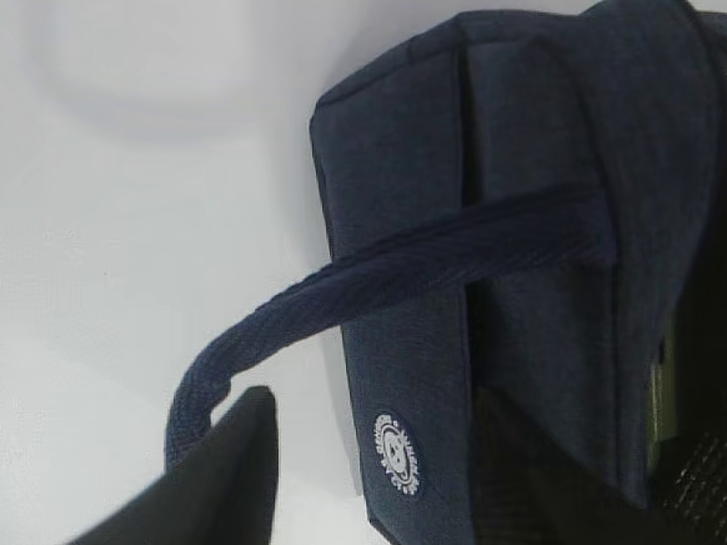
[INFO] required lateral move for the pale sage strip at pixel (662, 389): Right
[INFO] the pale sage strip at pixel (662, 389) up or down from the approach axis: Down
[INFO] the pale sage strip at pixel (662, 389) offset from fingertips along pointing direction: 11.4 cm
